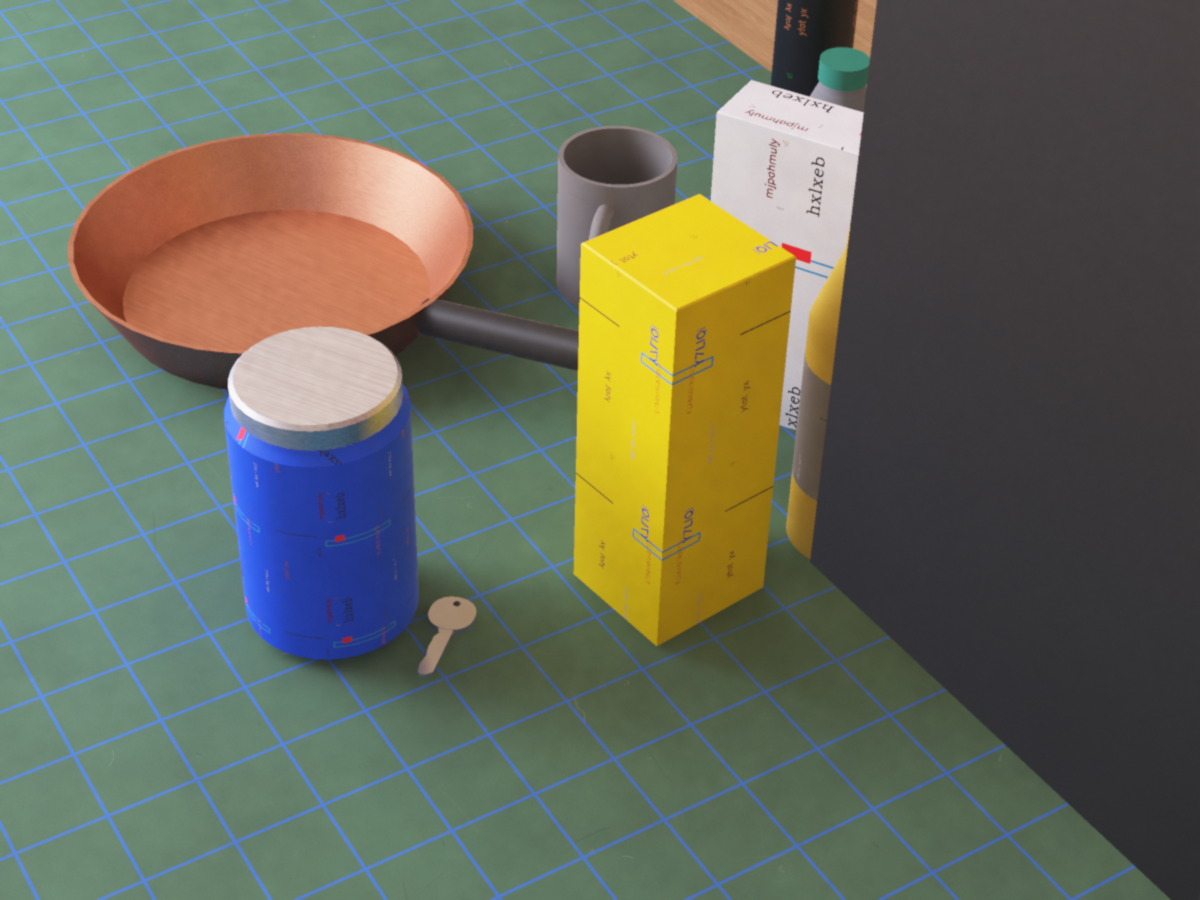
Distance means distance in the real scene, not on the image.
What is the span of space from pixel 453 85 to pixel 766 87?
1.400 ft

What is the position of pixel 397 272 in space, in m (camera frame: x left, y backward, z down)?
(0.126, -1.276, -0.110)

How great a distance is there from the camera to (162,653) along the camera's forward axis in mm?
1018

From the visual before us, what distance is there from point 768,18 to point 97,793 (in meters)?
2.321

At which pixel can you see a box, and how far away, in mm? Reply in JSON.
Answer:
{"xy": [678, 413], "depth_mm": 941}

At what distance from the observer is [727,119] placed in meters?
1.073

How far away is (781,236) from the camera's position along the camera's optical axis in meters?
1.098

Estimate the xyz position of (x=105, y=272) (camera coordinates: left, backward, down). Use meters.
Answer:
(0.298, -1.241, -0.107)

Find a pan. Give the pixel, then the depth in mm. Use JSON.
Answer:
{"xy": [286, 254], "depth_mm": 1289}

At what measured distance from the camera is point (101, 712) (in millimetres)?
986

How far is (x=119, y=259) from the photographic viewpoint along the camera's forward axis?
4.135 ft

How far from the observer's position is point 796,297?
43.90 inches

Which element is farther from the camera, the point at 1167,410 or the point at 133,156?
the point at 133,156

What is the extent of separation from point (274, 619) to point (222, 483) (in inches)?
5.63

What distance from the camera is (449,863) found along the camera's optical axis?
920 millimetres

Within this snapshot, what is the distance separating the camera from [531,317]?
1249 millimetres

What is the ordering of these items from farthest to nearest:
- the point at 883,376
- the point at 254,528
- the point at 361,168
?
the point at 361,168 → the point at 254,528 → the point at 883,376

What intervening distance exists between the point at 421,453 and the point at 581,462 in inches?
6.12

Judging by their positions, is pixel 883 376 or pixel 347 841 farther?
pixel 347 841
